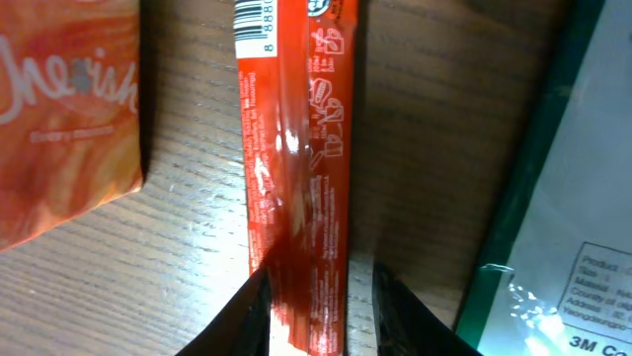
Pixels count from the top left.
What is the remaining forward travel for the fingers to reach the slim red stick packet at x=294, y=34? 1.2 centimetres
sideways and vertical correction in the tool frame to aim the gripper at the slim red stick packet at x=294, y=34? 0.4 centimetres left, then 7.0 centimetres up
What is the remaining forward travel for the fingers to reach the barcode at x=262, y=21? 1.5 centimetres
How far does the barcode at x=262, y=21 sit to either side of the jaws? 1.2 centimetres left
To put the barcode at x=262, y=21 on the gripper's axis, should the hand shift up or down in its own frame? up
